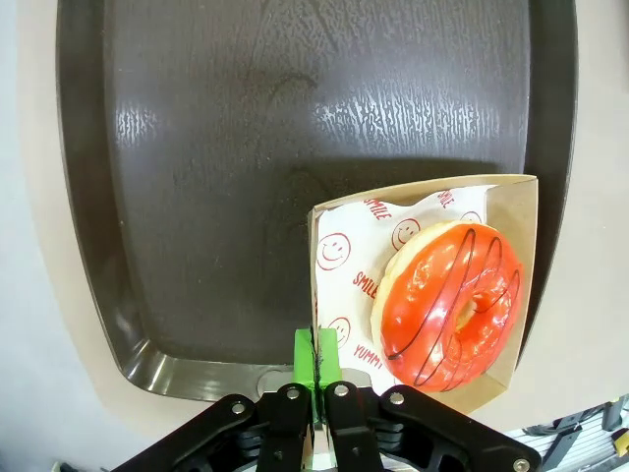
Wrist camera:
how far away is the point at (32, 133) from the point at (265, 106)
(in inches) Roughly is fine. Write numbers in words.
seven inches
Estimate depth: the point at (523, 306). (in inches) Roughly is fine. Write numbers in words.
seven inches
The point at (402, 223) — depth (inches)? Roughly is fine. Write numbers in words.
seven inches
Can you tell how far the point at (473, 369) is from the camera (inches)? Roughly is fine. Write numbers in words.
seven inches
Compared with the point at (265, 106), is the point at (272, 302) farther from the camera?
yes
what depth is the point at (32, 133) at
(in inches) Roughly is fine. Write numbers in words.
seven inches
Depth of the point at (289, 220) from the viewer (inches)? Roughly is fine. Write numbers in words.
eight inches
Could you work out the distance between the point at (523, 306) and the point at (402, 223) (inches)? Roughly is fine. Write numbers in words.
four inches
